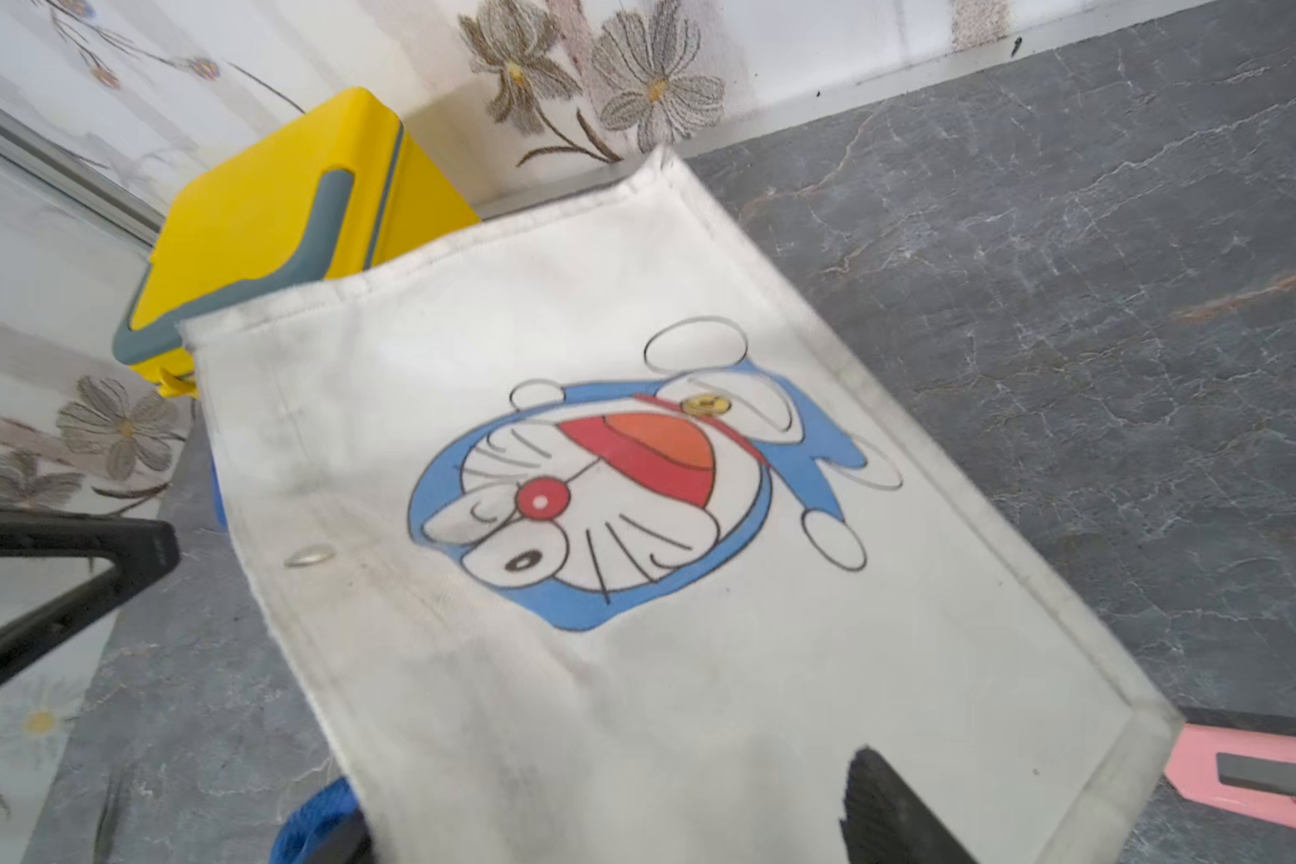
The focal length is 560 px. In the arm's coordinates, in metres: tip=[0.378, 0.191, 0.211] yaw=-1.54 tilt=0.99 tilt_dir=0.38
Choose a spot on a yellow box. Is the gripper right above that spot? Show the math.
Yellow box: at (334, 197)
Going straight down, the gripper lands at: (831, 772)
Offset right in the image ~ -0.211 m
Offset up in the image ~ 0.275 m
Image right, in the arm's axes = (cos(yaw), sin(yaw)) = (cos(-1.54), sin(-1.54)) = (0.031, -1.000)
Image up, in the arm's axes = (-sin(yaw), cos(yaw)) = (1.000, 0.031)
Move = offset right * image right + offset up * image up = -0.211 * (0.031, -1.000) + 0.275 * (1.000, 0.031) = (0.268, 0.220) m
Goal = tip + move = (0.378, 0.191) + (0.268, 0.220) = (0.646, 0.411) m
Length of the move = sqrt(0.268**2 + 0.220**2) = 0.347 m
Lined up (within 0.02 m)? 0.347 >= 0.02, so no
